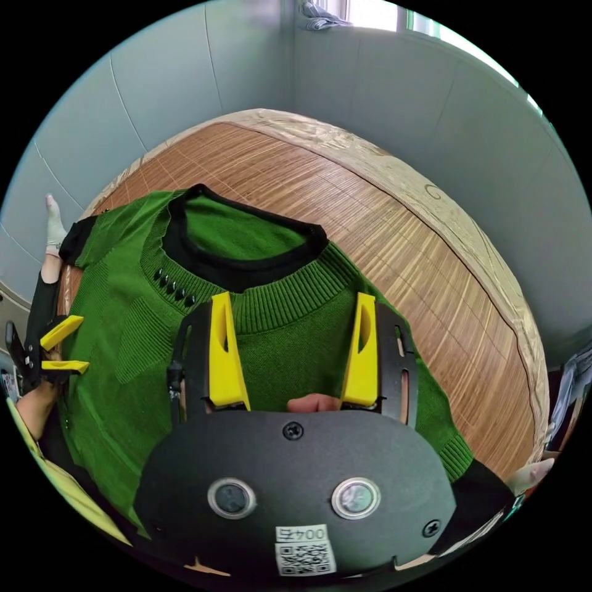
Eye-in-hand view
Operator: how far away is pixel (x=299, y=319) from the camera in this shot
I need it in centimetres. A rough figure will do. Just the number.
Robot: 18
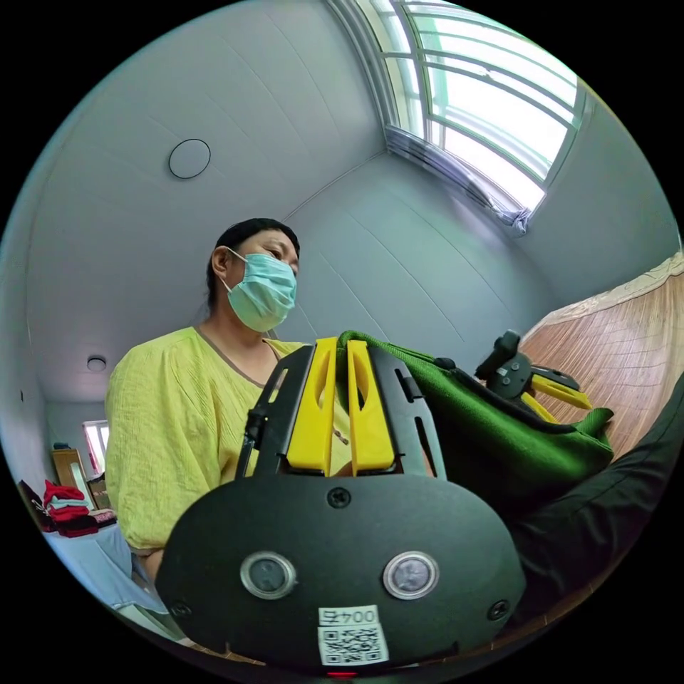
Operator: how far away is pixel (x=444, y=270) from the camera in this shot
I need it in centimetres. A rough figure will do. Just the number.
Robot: 187
